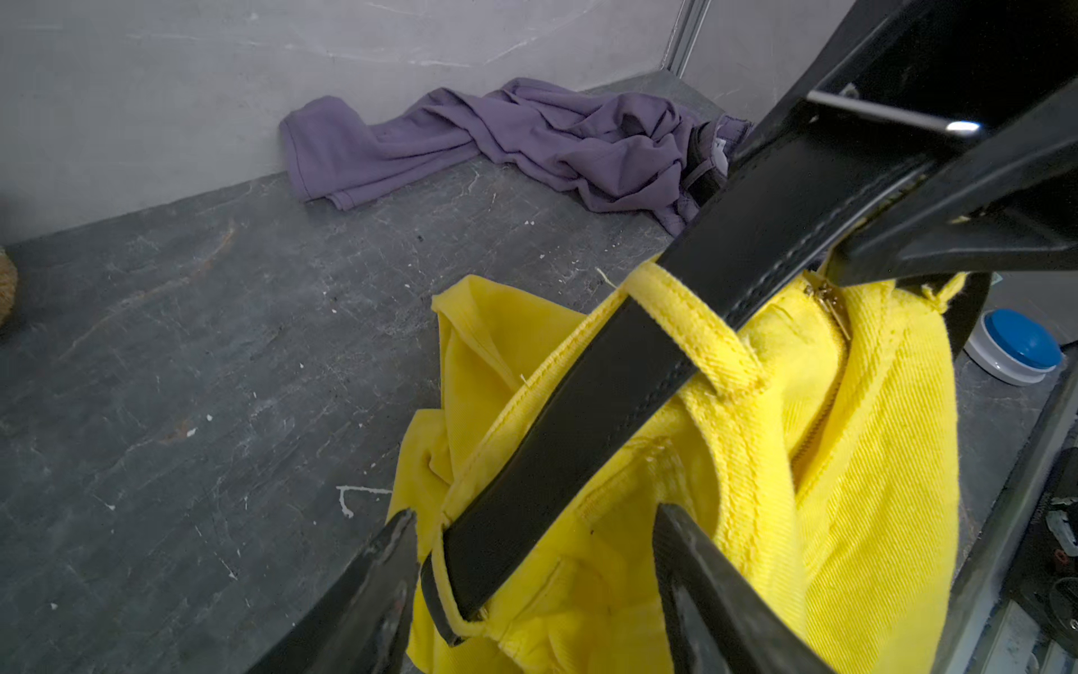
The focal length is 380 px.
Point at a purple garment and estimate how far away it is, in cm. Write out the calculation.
Position in the image: (604, 146)
Edge pixels: (282, 132), (684, 162)
Apparent size = √((684 - 282)² + (162 - 132)²) = 403 px
Actual size ≈ 47.5 cm
Depth = focal length · actual size / apparent size = 380 · 47.5 / 403 = 44.8 cm
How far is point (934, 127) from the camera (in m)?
0.09
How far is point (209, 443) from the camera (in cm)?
29.5
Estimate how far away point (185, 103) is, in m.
0.38
